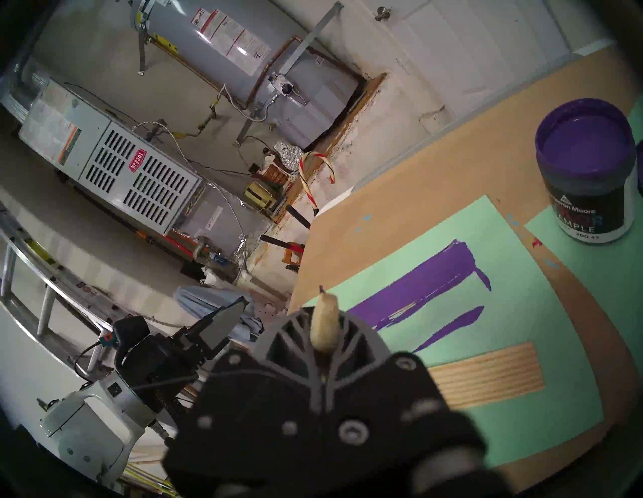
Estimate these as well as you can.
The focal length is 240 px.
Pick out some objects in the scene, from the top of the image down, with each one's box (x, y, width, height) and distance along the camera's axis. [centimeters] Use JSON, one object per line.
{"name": "gray water heater", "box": [132, 0, 226, 148], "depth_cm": 118.6}
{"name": "white door", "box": [363, 0, 207, 116], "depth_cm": 94.3}
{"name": "green paper sheet", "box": [329, 197, 274, 269], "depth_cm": 15.8}
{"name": "blue cloth", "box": [174, 286, 89, 58], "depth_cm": 103.3}
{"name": "wooden strip", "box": [428, 342, 117, 67], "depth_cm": 13.9}

